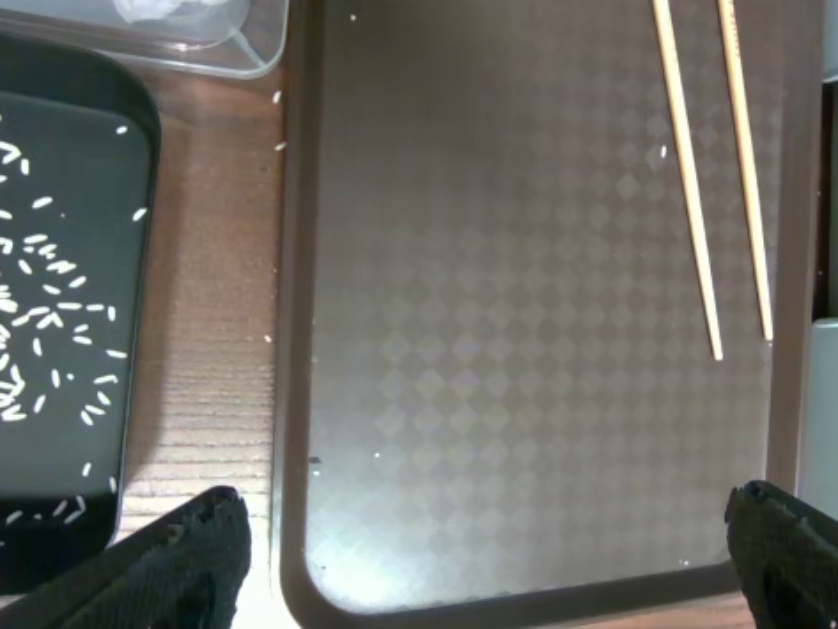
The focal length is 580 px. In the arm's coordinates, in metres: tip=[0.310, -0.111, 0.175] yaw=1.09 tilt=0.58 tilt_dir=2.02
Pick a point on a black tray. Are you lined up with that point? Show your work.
Black tray: pixel (61, 94)
Spot straight below the gripper: (338, 382)
Gap right in the picture ≈ -0.107 m
Gap up in the picture ≈ 0.116 m
Picture right, in the arm's axes = (cos(yaw), sin(yaw)) = (cos(1.09), sin(1.09)) = (0.462, 0.887)
Picture up, in the arm's axes = (-sin(yaw), cos(yaw)) = (-0.887, 0.462)
Move = gap right × picture right + gap up × picture up = -0.107 × (0.462, 0.887) + 0.116 × (-0.887, 0.462) = (-0.152, -0.041) m
Target = tip + move = (0.310, -0.111) + (-0.152, -0.041) = (0.158, -0.152) m
Length of the move = √((-0.152)² + (-0.041)²) = 0.157 m
Lined up (within 0.02 m)? 0.157 ≥ 0.02, so no
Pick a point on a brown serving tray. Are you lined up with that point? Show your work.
Brown serving tray: pixel (521, 433)
Spot straight below the gripper: (338, 382)
Gap right in the picture ≈ 0.092 m
Gap up in the picture ≈ -0.030 m
Picture right, in the arm's axes = (cos(yaw), sin(yaw)) = (cos(1.09), sin(1.09)) = (0.462, 0.887)
Picture up, in the arm's axes = (-sin(yaw), cos(yaw)) = (-0.887, 0.462)
Move = gap right × picture right + gap up × picture up = 0.092 × (0.462, 0.887) + (-0.030) × (-0.887, 0.462) = (0.069, 0.068) m
Target = tip + move = (0.310, -0.111) + (0.069, 0.068) = (0.379, -0.043) m
Length of the move = √(0.069² + 0.068²) = 0.097 m
Lined up (within 0.02 m)? 0.097 ≥ 0.02, so no
